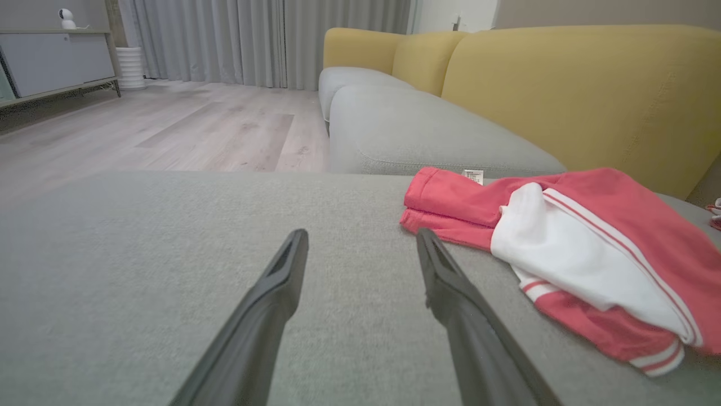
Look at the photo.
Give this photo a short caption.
Gripper near clothing on a sofa

how about the wooden floor at (197, 130), is it farther than 3.7 m from the camera
No.

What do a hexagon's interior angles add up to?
A hexagon's interior angles add up to 720 degrees.

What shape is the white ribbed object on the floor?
Cylindrical

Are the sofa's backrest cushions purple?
No, they're yellow.

Please report the distance between the lens and pixel (111, 160). In m, please. No need to be exact.
The camera is 1.2 m from pixel (111, 160).

